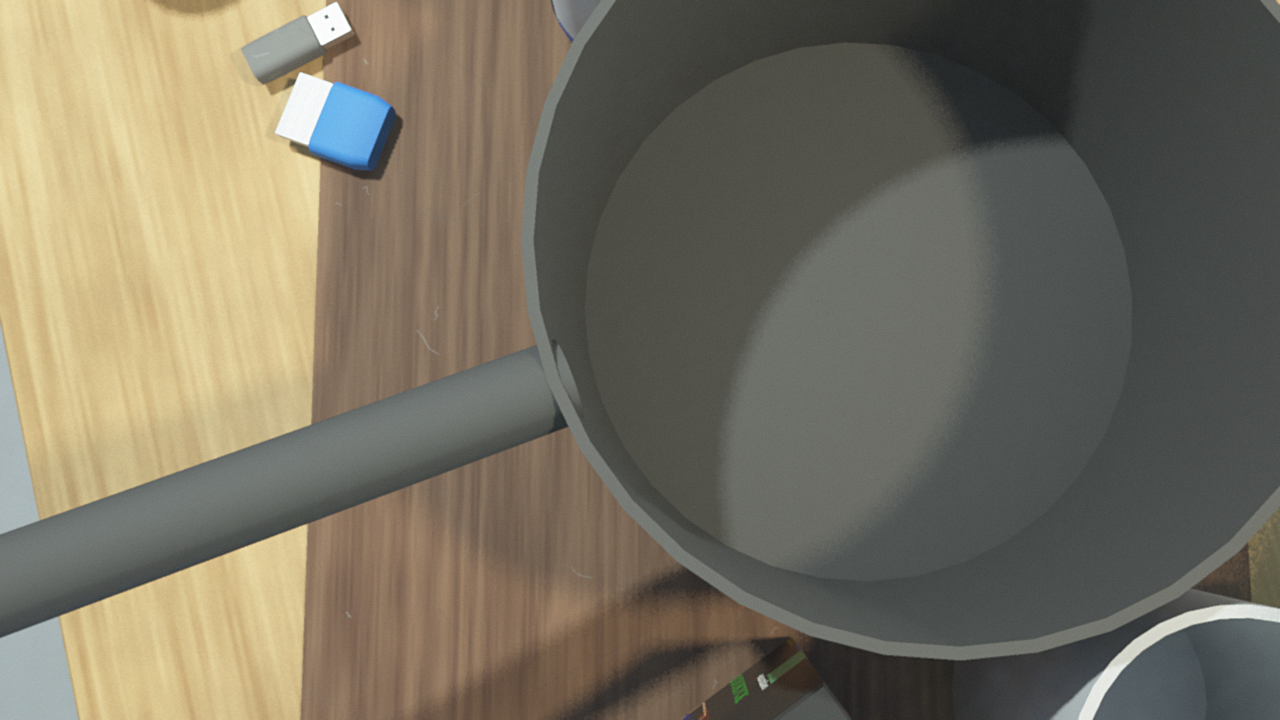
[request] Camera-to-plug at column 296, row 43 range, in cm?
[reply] 36.6cm
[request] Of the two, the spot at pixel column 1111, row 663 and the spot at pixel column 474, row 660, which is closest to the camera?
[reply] The spot at pixel column 1111, row 663
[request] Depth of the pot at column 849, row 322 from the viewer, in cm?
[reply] 35.6cm
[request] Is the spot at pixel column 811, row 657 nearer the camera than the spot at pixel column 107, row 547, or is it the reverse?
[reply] The spot at pixel column 107, row 547
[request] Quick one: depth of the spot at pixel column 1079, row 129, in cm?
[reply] 34.9cm
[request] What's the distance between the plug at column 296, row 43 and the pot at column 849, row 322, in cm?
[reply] 21.8cm
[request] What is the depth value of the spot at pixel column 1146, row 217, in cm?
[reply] 33.6cm
